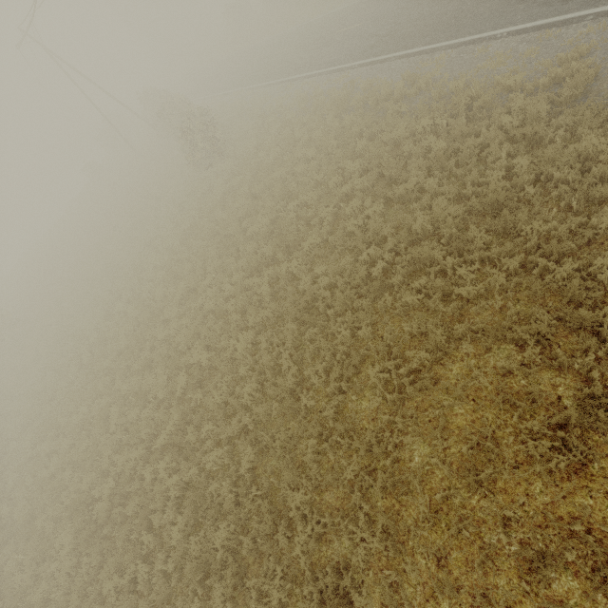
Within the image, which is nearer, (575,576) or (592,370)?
(575,576)

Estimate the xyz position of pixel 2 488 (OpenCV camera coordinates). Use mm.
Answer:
(-13426, 8224, 13531)

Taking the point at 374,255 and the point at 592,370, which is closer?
the point at 592,370

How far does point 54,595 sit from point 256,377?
868 centimetres

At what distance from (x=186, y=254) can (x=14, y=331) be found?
781 inches

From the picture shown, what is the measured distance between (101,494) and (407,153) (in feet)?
51.2

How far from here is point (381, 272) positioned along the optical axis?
28.6ft

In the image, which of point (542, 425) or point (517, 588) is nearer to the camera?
point (517, 588)

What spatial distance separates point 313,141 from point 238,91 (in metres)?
15.3

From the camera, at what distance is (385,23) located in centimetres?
1631

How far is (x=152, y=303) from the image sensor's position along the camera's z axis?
1466 centimetres

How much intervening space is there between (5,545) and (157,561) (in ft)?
30.2

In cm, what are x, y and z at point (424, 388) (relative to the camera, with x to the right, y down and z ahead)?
(260, 182, 657)

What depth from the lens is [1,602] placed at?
32.5 ft

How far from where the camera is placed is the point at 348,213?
10336 millimetres

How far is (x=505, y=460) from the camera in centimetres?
546

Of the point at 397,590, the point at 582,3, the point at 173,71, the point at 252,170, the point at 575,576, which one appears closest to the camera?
the point at 575,576

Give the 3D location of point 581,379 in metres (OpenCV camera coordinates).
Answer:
(5.00, 1.36, 5.46)

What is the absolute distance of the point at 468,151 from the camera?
8.98 m

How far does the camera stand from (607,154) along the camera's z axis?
7.18m

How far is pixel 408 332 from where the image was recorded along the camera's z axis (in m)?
7.55

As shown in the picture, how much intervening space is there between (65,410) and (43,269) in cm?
2368

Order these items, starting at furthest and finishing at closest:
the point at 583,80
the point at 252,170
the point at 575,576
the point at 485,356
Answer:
the point at 252,170 → the point at 583,80 → the point at 485,356 → the point at 575,576
